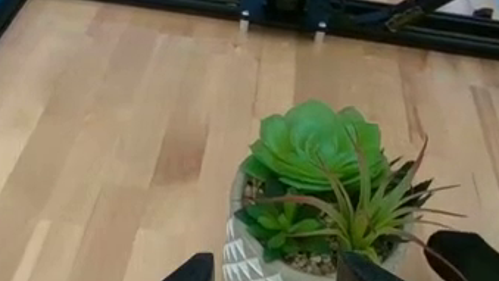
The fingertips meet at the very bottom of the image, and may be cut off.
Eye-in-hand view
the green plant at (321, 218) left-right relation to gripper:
Right.
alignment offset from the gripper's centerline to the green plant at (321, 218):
48 millimeters to the right and 68 millimeters down.
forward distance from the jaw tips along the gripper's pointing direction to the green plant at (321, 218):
184 millimeters.
